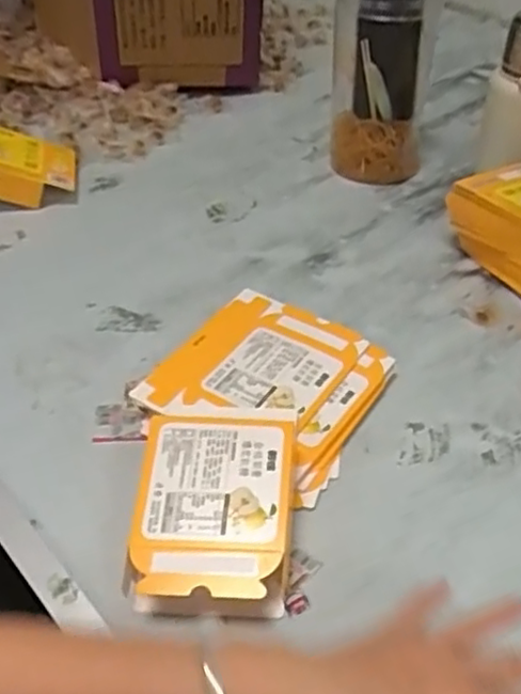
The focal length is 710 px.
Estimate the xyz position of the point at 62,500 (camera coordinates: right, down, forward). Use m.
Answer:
(-0.151, 0.118, 0.542)

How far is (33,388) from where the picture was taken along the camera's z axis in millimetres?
641

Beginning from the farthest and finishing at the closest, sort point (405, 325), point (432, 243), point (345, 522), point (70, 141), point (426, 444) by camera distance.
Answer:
point (70, 141) > point (432, 243) > point (405, 325) > point (426, 444) > point (345, 522)

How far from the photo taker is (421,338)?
673mm

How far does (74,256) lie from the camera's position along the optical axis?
2.621ft

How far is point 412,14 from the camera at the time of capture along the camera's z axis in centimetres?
79.9

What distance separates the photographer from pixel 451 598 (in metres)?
0.388

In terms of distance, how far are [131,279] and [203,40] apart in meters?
0.435

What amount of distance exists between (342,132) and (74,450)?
1.762 ft

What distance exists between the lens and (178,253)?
79.6 centimetres

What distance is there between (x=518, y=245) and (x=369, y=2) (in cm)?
31.5

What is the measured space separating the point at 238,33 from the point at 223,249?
39.2 centimetres

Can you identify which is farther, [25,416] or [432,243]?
[432,243]

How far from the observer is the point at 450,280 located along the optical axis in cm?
74.3

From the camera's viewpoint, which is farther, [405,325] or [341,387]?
[405,325]

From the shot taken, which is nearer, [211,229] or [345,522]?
[345,522]

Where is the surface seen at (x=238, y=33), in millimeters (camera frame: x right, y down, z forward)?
(-27, -421, 1032)

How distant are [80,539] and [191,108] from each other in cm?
71.6

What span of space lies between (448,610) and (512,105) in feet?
2.024

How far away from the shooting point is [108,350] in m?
0.675

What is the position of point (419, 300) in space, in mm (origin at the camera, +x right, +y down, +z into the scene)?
(161, -46, 716)

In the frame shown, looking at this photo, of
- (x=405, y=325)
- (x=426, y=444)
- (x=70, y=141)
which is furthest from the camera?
(x=70, y=141)

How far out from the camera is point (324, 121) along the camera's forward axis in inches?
39.90
